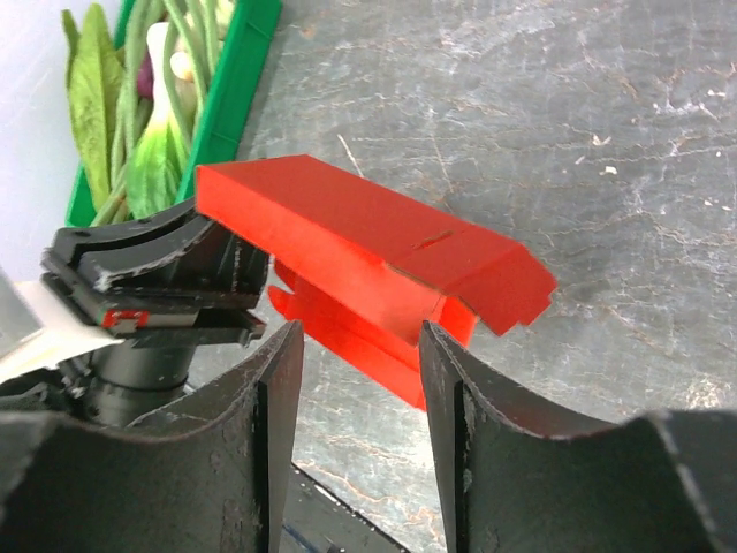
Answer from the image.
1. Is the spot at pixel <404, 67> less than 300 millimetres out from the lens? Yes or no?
No
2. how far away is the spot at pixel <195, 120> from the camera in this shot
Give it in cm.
~49.1 centimetres
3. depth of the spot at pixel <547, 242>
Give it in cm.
~34.8 centimetres
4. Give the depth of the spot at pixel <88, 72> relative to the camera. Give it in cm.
~53.0 centimetres
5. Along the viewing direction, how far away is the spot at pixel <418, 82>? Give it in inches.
~16.4 inches
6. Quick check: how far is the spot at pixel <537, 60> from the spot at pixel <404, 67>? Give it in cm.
~12.3 centimetres
